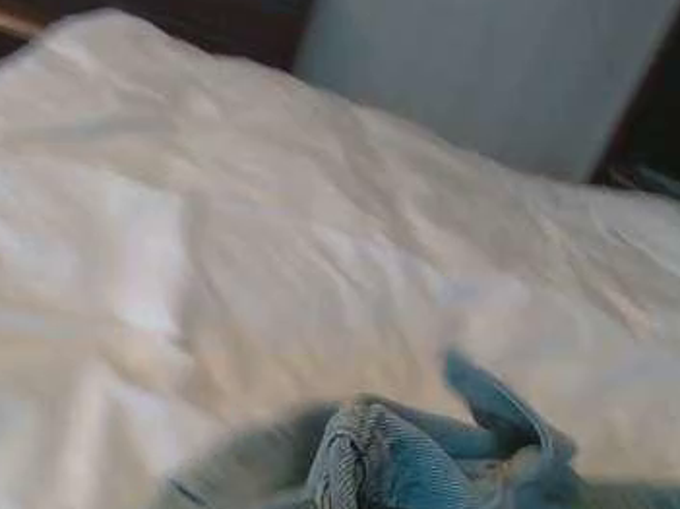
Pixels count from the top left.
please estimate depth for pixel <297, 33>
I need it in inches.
about 115.6 inches
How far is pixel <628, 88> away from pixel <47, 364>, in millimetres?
about 3674 millimetres
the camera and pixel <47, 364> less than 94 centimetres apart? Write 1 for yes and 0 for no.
1
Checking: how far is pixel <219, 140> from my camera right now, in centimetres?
about 96.9 centimetres
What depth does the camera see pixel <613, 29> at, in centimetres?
about 357.1 centimetres
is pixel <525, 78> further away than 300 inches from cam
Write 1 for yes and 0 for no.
0
